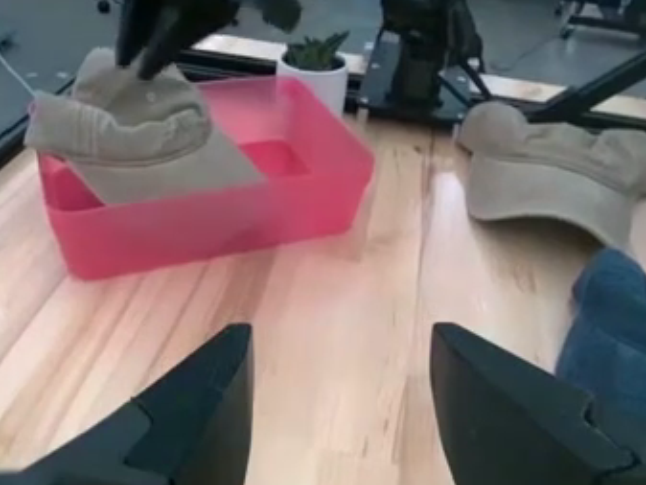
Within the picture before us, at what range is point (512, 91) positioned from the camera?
800 mm

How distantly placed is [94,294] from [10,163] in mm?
206

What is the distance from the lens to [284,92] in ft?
2.035

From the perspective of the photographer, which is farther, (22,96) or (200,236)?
(22,96)

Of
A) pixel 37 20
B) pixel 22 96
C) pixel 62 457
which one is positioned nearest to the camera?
pixel 62 457

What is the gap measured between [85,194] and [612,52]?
12.287ft

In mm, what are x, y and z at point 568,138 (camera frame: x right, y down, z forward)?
(229, -97, 594)

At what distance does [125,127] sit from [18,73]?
263.0 cm

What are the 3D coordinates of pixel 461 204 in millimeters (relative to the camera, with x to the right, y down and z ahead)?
(128, -36, 587)

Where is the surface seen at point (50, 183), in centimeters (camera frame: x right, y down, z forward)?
(-21.3, -4.6, 47.4)

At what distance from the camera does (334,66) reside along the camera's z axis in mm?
650

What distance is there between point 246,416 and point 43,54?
3219 millimetres

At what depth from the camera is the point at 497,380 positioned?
81 millimetres

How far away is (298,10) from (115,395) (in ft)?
0.897

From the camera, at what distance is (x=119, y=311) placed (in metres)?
0.429

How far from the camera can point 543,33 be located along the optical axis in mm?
3737

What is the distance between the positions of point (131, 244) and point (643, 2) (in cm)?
399.5

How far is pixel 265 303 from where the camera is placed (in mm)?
452

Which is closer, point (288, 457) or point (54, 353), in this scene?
point (288, 457)

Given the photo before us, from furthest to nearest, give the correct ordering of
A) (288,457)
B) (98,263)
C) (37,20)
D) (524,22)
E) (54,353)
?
(524,22) > (37,20) > (98,263) > (54,353) > (288,457)

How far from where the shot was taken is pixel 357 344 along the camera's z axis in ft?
1.408

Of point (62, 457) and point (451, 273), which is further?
point (451, 273)

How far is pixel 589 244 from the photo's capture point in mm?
557
